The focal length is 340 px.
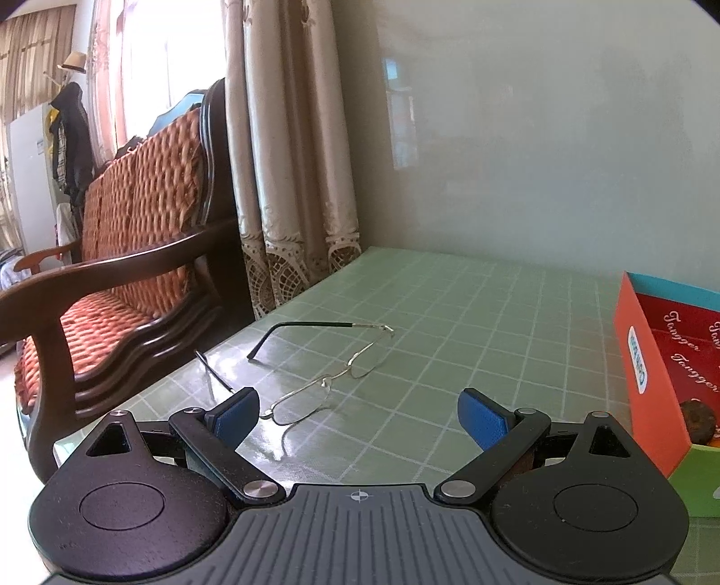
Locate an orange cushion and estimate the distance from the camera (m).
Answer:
[135, 299], 0.900 m

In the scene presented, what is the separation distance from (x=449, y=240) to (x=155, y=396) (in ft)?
1.542

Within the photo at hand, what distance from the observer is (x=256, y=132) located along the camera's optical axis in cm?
45.8

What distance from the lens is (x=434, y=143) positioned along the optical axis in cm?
47.4

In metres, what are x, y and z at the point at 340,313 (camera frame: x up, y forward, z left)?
(-0.002, 0.356, 0.020)

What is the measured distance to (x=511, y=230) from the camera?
18.32 inches

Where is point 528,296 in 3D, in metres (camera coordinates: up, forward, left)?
(0.017, 0.350, -0.193)

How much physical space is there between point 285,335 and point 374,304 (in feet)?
0.343

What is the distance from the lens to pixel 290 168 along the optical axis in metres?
0.510

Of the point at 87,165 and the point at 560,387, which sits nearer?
the point at 560,387

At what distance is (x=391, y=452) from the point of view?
187mm

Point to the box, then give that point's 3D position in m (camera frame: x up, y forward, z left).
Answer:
(635, 360), at (-0.037, 0.187, -0.206)

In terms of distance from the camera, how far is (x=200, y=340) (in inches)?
23.85

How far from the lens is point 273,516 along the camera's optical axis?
53mm

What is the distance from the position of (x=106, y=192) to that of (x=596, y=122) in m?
1.527

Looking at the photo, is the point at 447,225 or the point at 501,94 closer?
the point at 501,94

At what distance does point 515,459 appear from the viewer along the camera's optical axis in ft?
0.228

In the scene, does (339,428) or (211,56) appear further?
(211,56)

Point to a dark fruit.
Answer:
[698,416]

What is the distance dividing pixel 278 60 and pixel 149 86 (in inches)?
42.95
